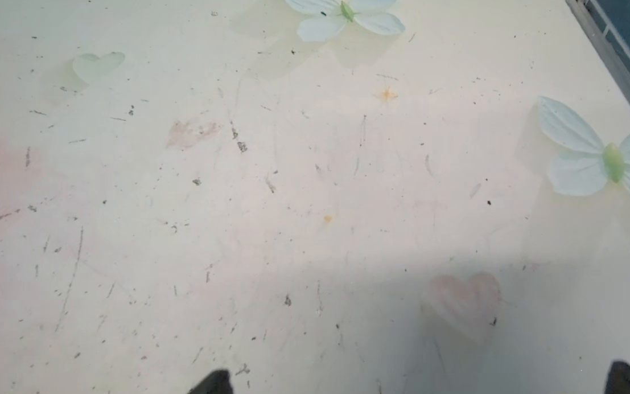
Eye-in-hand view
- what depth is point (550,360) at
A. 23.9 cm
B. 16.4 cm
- B
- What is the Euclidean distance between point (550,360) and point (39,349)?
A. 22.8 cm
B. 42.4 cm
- A
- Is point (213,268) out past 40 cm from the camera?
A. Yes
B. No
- B
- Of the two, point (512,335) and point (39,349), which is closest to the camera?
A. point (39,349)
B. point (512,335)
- B
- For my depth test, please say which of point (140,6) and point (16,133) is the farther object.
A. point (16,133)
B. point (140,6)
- B
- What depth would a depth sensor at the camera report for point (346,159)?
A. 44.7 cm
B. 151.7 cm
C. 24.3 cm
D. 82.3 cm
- C
